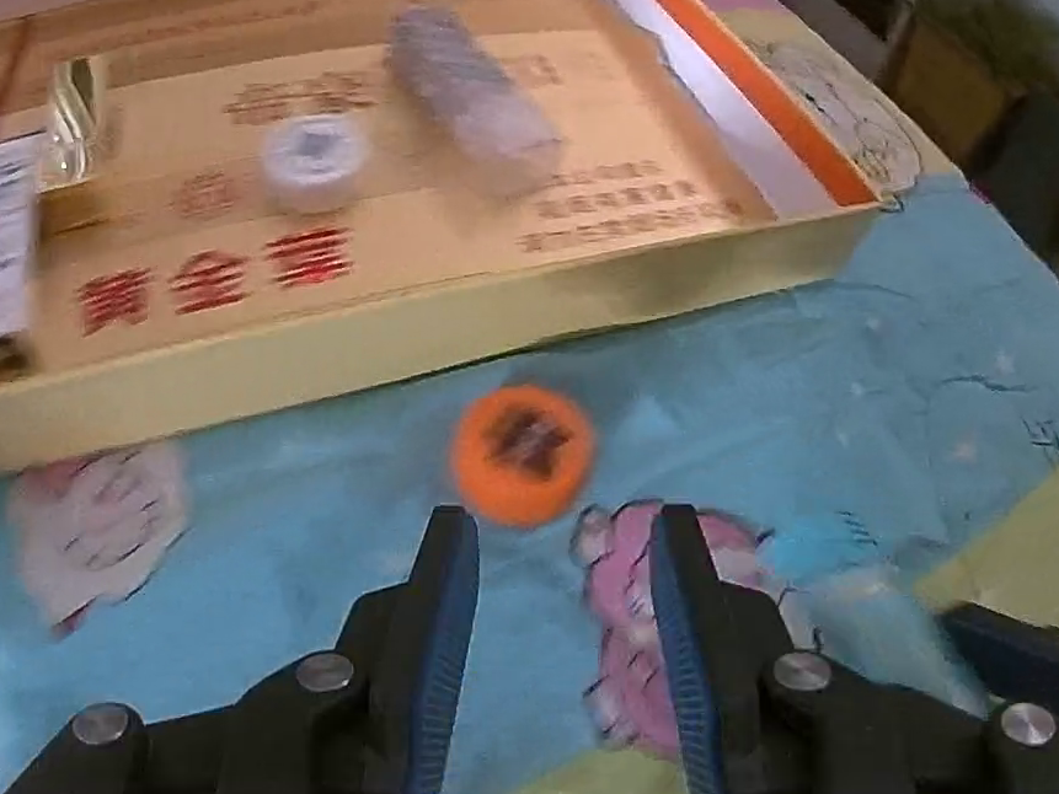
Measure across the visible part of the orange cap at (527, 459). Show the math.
Actual size ≈ 3.0 cm
Opposite edges: (462, 417), (579, 492)
Size in the image = sqrt((579 - 462)^2 + (492 - 417)^2) = 139 px
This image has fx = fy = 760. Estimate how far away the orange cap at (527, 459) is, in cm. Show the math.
Distance = focal length * actual size / size in the image = 760 * 3.0 / 139 = 16.4 cm
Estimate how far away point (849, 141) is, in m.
0.289
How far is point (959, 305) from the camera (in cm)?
24.2
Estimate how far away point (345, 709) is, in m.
0.075
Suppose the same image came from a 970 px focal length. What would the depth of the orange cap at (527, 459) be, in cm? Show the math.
Distance = focal length * actual size / size in the image = 970 * 3.0 / 139 = 20.9 cm
